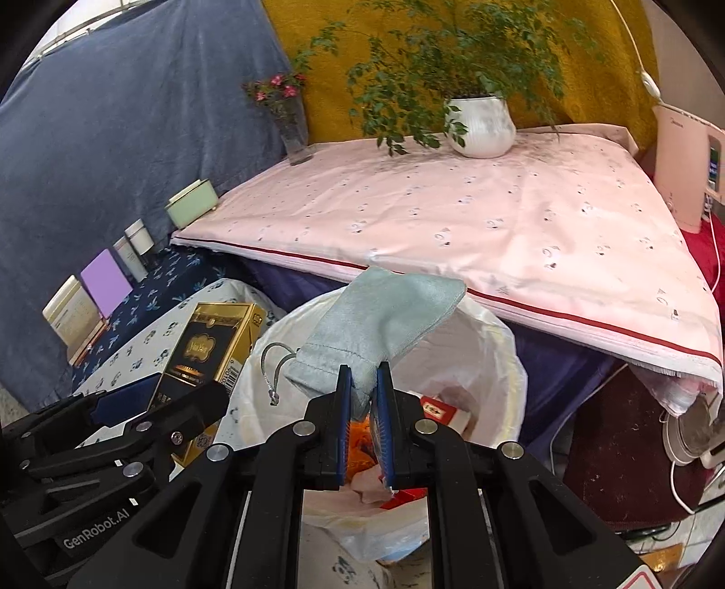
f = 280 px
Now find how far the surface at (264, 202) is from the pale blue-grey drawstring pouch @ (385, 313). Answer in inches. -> ~26.3in
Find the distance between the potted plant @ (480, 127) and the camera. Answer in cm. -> ~44.4cm
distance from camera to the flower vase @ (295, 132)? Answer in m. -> ~0.937m
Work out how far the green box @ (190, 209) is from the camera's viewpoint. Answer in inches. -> ~31.8in
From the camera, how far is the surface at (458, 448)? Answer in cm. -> ~6.8cm
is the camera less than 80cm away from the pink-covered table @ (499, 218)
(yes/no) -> Yes
